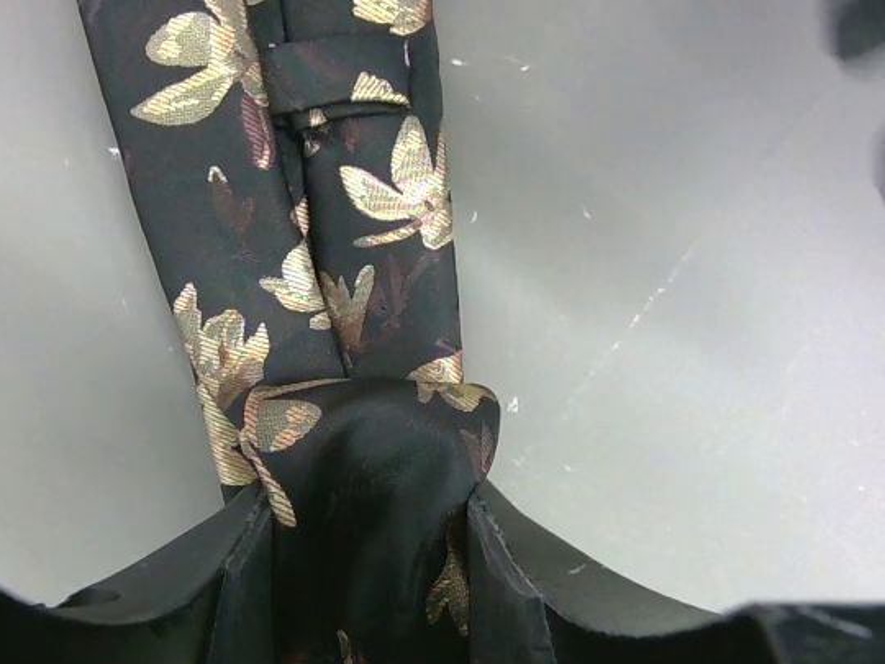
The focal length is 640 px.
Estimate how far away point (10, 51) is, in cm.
13.5
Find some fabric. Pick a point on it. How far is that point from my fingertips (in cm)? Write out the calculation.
Where the fingertips would meet: pixel (373, 477), depth ≈ 14.9 cm
Fabric: pixel (279, 122), depth ≈ 13.1 cm
Forward = object depth - fingertip depth = 13.1 - 14.9 = -1.8 cm
Right of the fingertips ≈ -1.9 cm
Down from the fingertips ≈ -7.5 cm
Straight-line distance = sqrt(forward^2 + right^2 + down^2) = sqrt((-1.8)^2 + (-1.9)^2 + (-7.5)^2) = 7.9 cm
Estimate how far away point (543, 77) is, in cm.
14.0
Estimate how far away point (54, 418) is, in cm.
14.5
